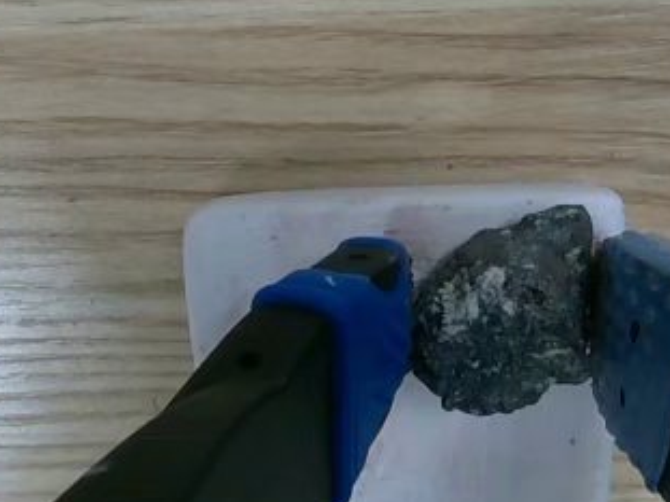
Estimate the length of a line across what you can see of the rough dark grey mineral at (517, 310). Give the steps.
Real size ~ 2.7 cm
Endpoints: (414, 310), (587, 310)
Size in pixels = 587 - 414 = 173 px
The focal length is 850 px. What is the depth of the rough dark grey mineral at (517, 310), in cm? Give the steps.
Distance from the camera = focal length * real size / size in pixels = 850 * 2.7 / 173 = 13.3 cm
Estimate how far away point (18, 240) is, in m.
0.132
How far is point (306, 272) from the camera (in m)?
0.118
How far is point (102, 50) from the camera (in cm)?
12.2
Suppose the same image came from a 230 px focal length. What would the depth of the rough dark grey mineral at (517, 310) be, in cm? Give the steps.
Distance from the camera = focal length * real size / size in pixels = 230 * 2.7 / 173 = 3.6 cm
